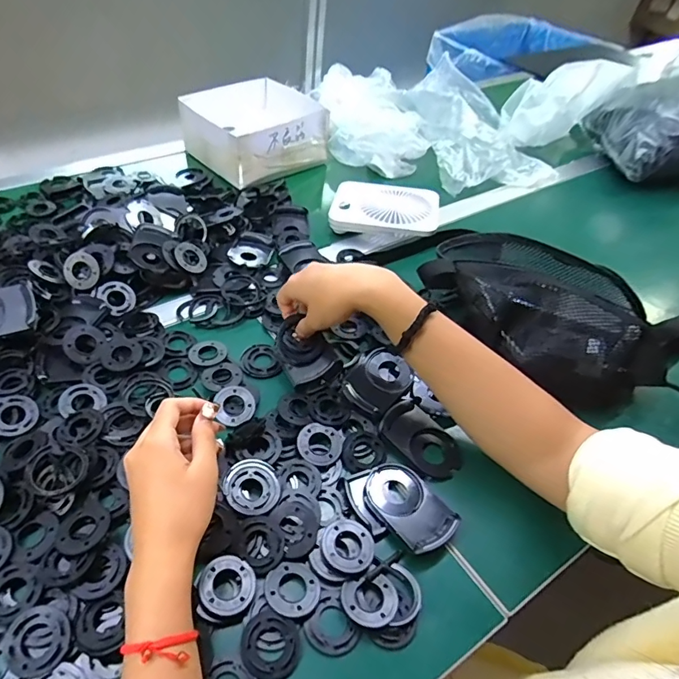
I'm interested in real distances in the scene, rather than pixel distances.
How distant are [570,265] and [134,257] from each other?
0.522m

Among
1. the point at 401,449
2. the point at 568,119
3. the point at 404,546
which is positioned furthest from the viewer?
the point at 568,119

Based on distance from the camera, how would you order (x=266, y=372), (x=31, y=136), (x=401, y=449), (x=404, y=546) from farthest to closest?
(x=31, y=136) > (x=266, y=372) > (x=401, y=449) > (x=404, y=546)

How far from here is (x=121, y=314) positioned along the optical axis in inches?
20.95

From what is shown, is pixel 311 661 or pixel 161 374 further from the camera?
pixel 161 374

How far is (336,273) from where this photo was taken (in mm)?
419

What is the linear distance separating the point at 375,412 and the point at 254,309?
0.703ft

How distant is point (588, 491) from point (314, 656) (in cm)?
24.0

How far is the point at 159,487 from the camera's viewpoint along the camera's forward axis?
29.5 centimetres

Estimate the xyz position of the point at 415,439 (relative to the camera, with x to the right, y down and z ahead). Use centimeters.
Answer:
(7.5, 10.3, 46.2)

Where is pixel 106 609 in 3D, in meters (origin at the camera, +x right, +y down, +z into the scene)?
(-0.181, 0.210, 0.318)

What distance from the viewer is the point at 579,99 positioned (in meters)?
0.917

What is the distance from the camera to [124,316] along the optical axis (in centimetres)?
53.6

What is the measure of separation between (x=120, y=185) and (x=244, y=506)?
1.993 ft

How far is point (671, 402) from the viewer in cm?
53.8

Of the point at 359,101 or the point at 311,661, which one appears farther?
the point at 359,101

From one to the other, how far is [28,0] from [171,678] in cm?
197.1

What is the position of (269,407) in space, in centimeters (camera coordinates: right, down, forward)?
(-7.5, 7.2, 46.3)

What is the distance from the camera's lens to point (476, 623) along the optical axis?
357 mm

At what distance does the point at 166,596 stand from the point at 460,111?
2.987 feet

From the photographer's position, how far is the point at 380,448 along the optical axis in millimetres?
449

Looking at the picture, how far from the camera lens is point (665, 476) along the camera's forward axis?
13.12 inches

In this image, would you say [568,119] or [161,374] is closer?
[161,374]
